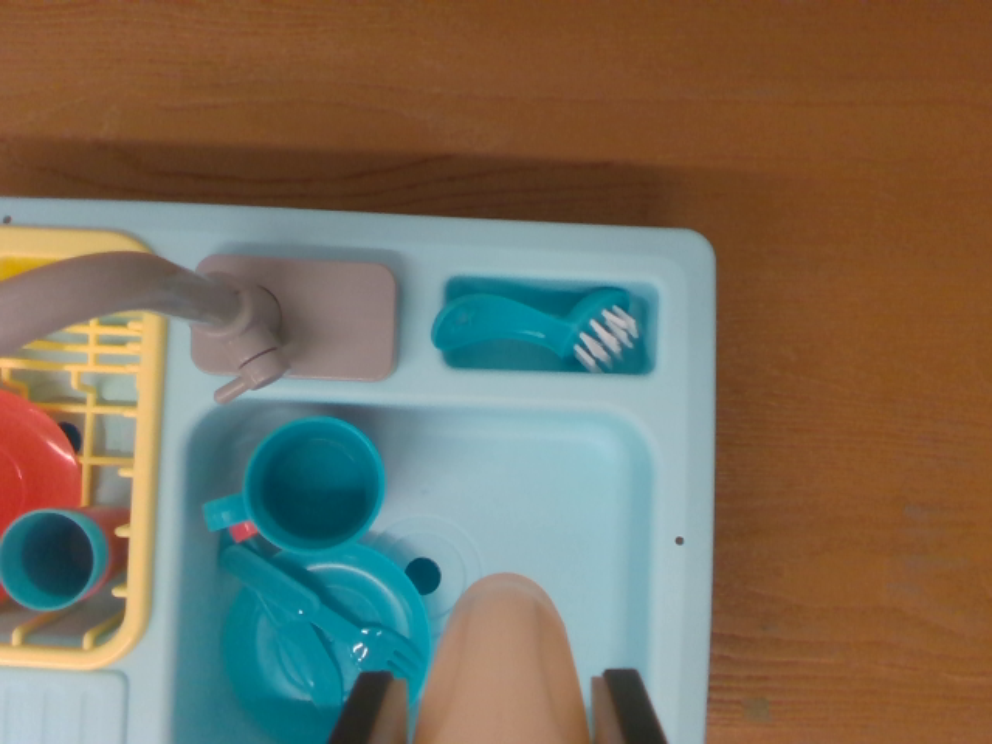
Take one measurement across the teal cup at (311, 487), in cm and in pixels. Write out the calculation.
Actual size ≈ 5.9 cm
Edge pixels: (267, 538), (362, 432)
Size in pixels = √((362 − 267)² + (538 − 432)²) = 142 px
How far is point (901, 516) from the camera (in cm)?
50.1
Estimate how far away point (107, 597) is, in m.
0.425
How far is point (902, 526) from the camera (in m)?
0.501
